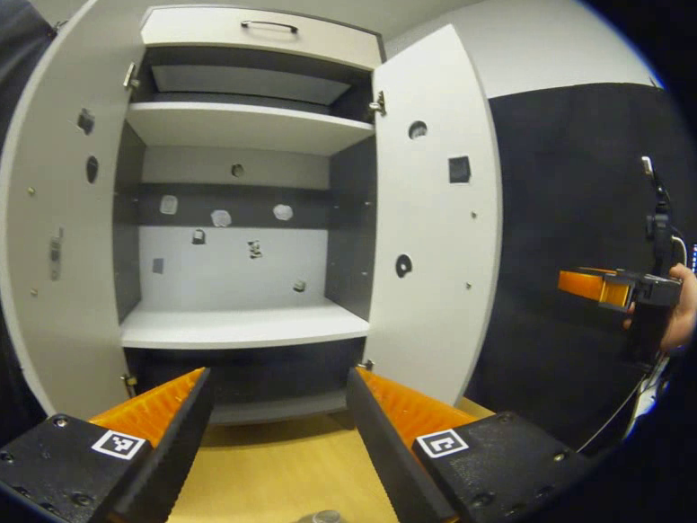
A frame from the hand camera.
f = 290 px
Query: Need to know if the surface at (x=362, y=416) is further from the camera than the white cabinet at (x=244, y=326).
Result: No.
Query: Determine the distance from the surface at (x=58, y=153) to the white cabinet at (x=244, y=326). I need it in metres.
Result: Around 0.45 metres.
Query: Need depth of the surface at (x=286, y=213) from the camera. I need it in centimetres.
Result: I'd say 70 centimetres.
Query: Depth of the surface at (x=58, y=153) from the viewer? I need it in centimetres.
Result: It's about 14 centimetres away.
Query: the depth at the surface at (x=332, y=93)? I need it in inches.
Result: Estimated at 25 inches.
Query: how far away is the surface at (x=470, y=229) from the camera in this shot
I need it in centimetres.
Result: Around 35 centimetres.
